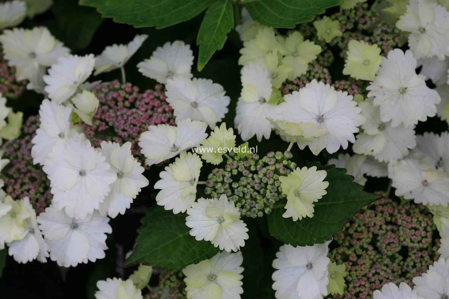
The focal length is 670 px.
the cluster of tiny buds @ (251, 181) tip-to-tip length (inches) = 1.9
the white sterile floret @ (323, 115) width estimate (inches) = 1.7
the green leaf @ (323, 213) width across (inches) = 2.0
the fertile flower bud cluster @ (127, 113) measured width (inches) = 2.0
